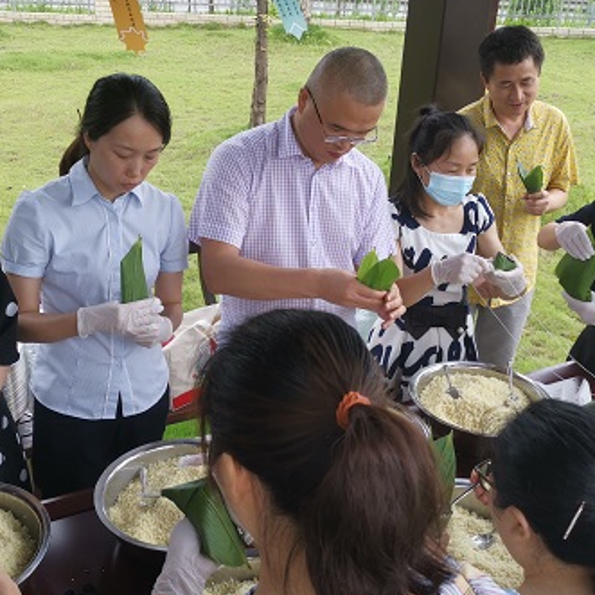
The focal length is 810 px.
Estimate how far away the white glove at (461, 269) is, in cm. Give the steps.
Endpoints: (431, 277), (491, 263)
Physical size ≈ 15.4 cm
Size in pixels = sqrt((491 - 431)^2 + (277 - 263)^2) = 62 px
Distance from the camera = focal length * physical size / size in pixels = 810 * 15.4 / 62 = 201.2 cm
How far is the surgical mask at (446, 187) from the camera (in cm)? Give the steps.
Endpoints: (424, 187), (472, 187)
Physical size ≈ 12.7 cm
Size in pixels = 472 - 424 = 48 px
Distance from the camera = focal length * physical size / size in pixels = 810 * 12.7 / 48 = 214.3 cm
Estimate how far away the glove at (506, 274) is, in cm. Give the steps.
Endpoints: (506, 254), (506, 300)
Physical size ≈ 11.4 cm
Size in pixels = 300 - 254 = 46 px
Distance from the camera = focal length * physical size / size in pixels = 810 * 11.4 / 46 = 200.7 cm
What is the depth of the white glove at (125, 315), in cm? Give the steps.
Endpoints: (76, 321), (161, 312)
Physical size ≈ 17.2 cm
Size in pixels = sqrt((161 - 76)^2 + (321 - 312)^2) = 85 px
Distance from the camera = focal length * physical size / size in pixels = 810 * 17.2 / 85 = 163.9 cm
